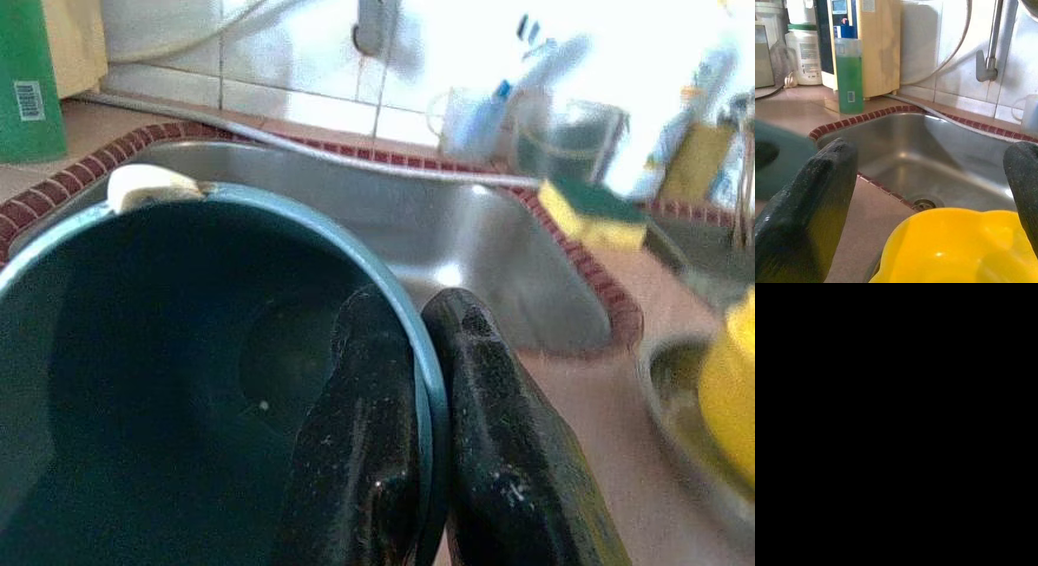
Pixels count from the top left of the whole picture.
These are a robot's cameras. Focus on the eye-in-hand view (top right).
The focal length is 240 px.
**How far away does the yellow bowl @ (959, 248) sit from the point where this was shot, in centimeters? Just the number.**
18.1

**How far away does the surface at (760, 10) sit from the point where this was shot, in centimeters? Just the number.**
80.8

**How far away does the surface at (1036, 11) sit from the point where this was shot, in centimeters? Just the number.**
43.1

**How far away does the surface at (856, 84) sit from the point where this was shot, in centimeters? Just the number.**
55.8

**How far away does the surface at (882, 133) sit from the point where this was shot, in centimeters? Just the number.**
62.0

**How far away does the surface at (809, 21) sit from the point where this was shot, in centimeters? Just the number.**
77.6

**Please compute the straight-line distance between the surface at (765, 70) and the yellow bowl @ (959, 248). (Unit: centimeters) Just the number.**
83.8

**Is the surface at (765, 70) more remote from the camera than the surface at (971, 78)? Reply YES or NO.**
YES.

